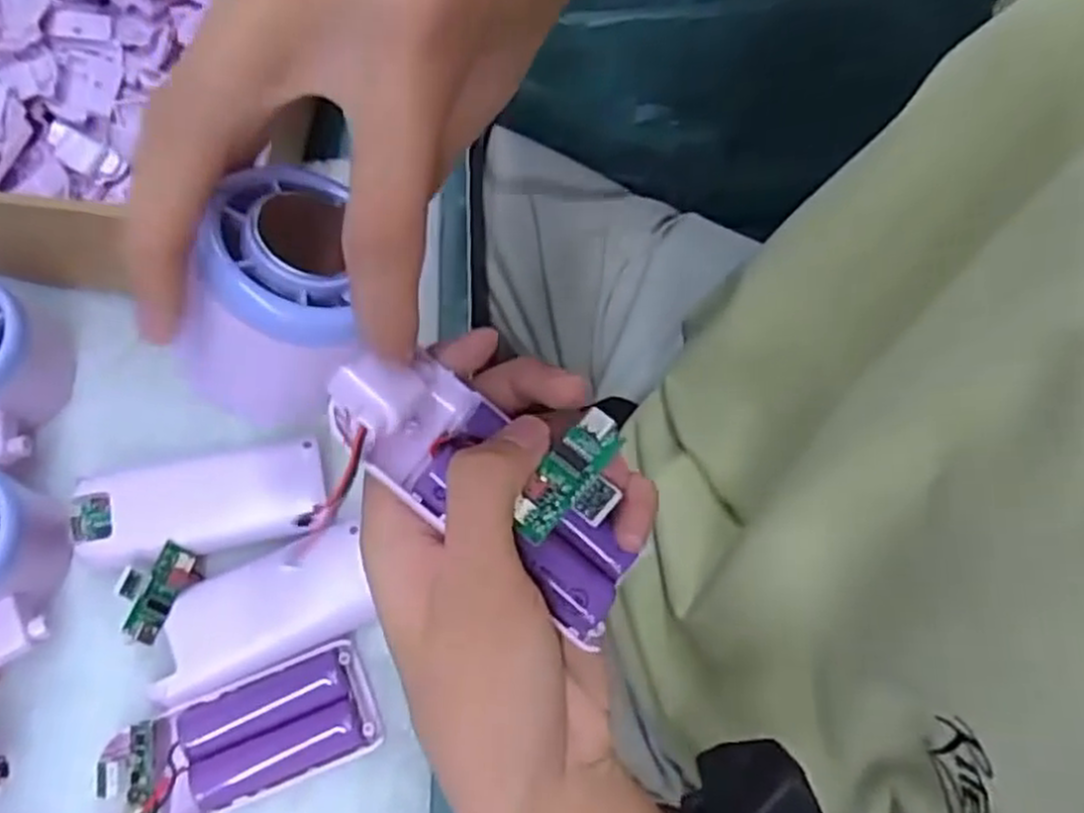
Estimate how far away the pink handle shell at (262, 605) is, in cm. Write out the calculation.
Opposite edges: (152, 687), (370, 592)
Actual size ≈ 9.9 cm
Apparent size = sqrt((370 - 152)^2 + (687 - 592)^2) = 238 px
Focal length ≈ 780 px
Depth = focal length * actual size / apparent size = 780 * 9.9 / 238 = 32.4 cm
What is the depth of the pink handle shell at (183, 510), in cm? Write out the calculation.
Opposite edges: (70, 531), (326, 485)
Actual size ≈ 11.2 cm
Apparent size = sqrt((326 - 70)^2 + (531 - 485)^2) = 260 px
Depth = focal length * actual size / apparent size = 780 * 11.2 / 260 = 33.6 cm
